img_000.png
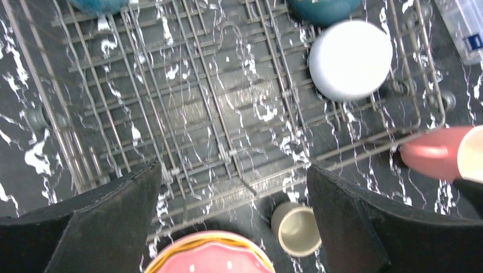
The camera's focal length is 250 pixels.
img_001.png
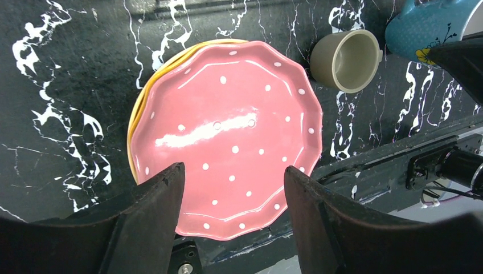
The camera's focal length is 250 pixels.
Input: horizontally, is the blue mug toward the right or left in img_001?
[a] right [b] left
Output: a
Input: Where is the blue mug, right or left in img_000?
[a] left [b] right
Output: b
